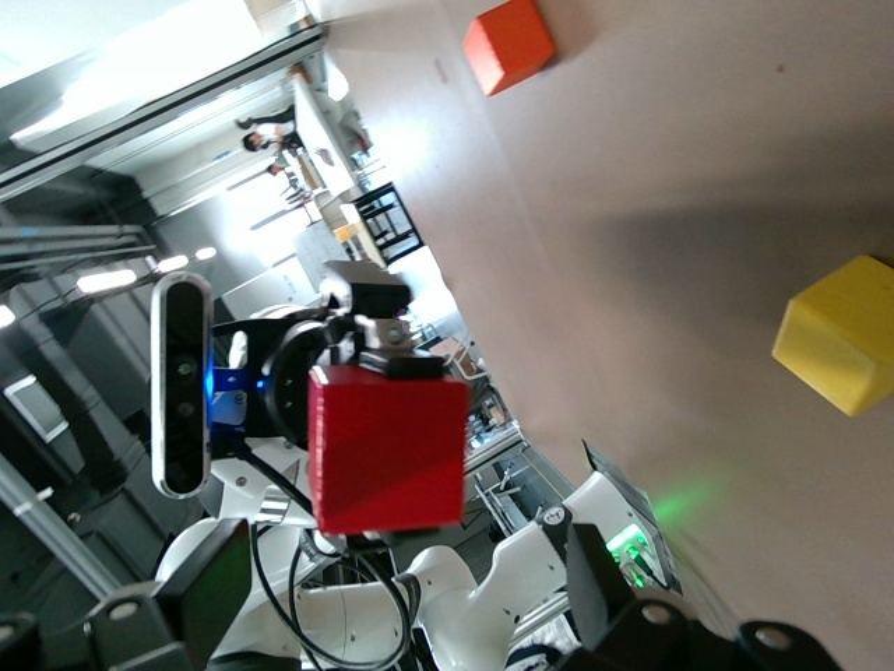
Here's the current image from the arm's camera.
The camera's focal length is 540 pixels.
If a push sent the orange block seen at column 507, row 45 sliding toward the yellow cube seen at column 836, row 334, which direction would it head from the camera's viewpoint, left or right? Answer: right
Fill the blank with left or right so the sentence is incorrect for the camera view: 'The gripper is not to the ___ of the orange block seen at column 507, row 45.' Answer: left
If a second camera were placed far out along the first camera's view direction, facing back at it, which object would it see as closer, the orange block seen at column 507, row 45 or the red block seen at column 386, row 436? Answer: the orange block
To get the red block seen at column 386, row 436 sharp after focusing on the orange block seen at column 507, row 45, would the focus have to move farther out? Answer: no
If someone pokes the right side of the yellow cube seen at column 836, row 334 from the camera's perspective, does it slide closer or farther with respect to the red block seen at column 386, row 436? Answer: closer
